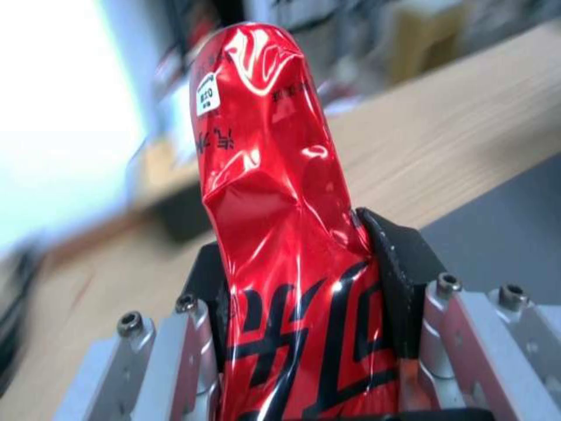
The point at (450,200) is how far from the camera (millimetres)? Number only.
Answer: 405
The point at (63,374) is how far from the camera (millimetres)? Number only.
Answer: 343
The point at (474,269) is how far from the camera (millimetres)? Number only.
Answer: 344
The point at (494,349) is how far from the camera (millimetres)? Number only.
Answer: 61
The point at (61,299) is how far from the camera (millimetres)? Number only.
Answer: 405
The point at (171,99) is how far from the camera (millimetres)? Number only.
Answer: 405
